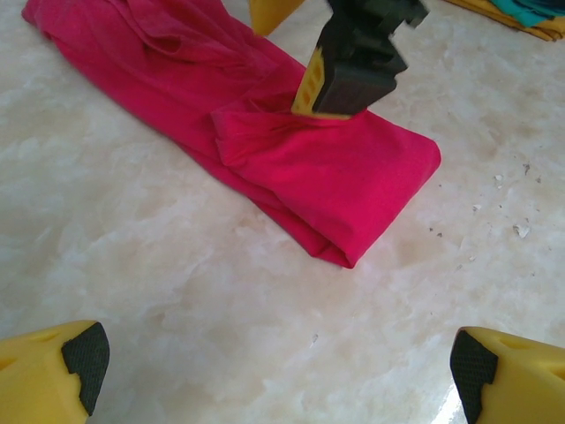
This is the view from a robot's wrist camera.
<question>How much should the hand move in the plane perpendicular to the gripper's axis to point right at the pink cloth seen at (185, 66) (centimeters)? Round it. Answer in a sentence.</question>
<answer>Jog 9cm left and 5cm up.</answer>
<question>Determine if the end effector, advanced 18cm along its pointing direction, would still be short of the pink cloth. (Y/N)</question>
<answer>Y</answer>
